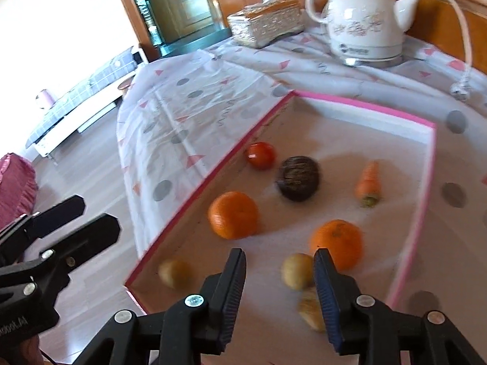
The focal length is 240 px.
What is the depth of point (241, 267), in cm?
10.5
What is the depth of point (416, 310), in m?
0.149
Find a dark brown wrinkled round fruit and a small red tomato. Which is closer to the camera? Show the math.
Dark brown wrinkled round fruit: at (298, 172), depth ≈ 21.7 cm
Small red tomato: at (259, 154), depth ≈ 24.6 cm
Compare the depths: 21.7 < 24.6
Answer: dark brown wrinkled round fruit
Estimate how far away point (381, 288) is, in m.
0.163
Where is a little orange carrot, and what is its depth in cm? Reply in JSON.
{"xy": [368, 186], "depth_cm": 20.1}
